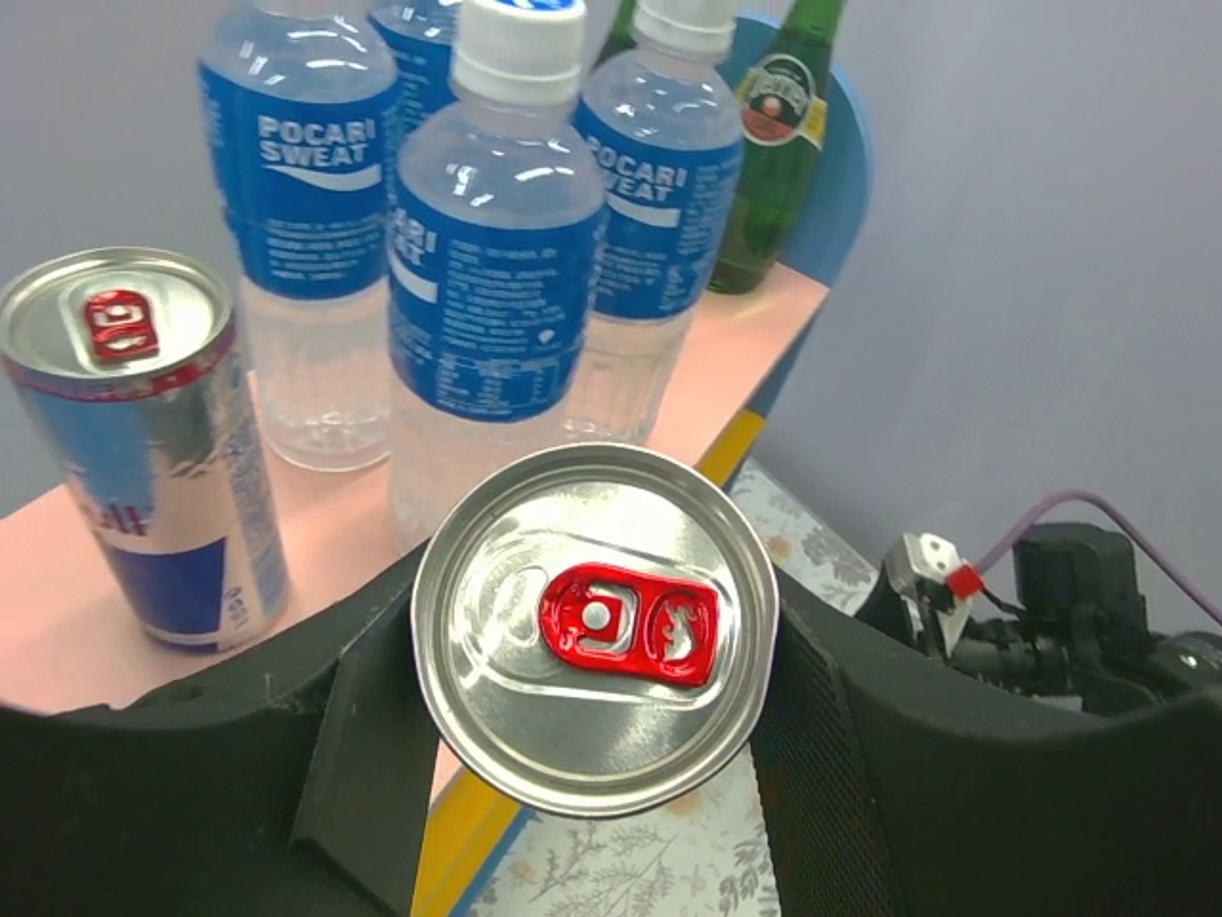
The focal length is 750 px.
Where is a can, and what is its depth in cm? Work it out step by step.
Pixel: (596, 606)
Opposite edges: (594, 444), (594, 816)
Size in pixels = 816 − 444 = 372 px
Physical size ≈ 5.1 cm
Depth = focal length × physical size / size in pixels = 750 × 5.1 / 372 = 10.3 cm
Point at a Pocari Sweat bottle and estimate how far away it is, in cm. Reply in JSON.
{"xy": [499, 220], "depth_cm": 18.9}
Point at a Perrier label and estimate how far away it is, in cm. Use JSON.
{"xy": [783, 94], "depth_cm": 39.6}
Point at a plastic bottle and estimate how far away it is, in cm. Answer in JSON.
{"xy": [659, 123], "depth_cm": 23.9}
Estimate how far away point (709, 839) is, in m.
0.65
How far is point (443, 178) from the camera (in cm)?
19.1
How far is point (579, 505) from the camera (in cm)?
11.1
